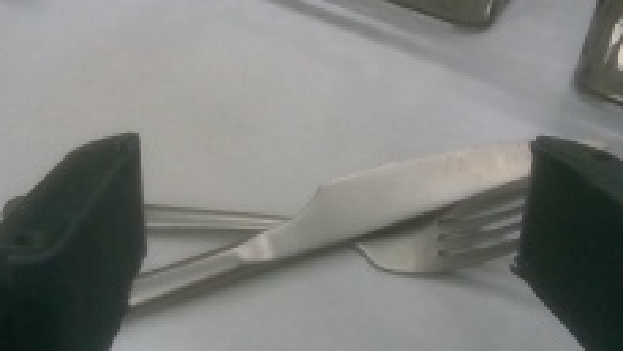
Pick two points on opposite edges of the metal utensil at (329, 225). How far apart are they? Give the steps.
Actual size ≈ 1.9 cm
Edges: (318, 192), (335, 244)
Apparent size = √((335 − 318)² + (244 − 192)²) = 55 px
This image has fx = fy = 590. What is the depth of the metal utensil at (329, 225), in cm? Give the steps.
Depth = focal length × actual size ÷ apparent size = 590 × 1.9 ÷ 55 = 20.4 cm
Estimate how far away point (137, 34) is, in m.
0.286
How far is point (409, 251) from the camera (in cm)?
19.2
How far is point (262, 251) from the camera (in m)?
0.194
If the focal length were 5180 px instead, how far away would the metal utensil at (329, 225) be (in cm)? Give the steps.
Depth = focal length × actual size ÷ apparent size = 5180 × 1.9 ÷ 55 = 178.9 cm
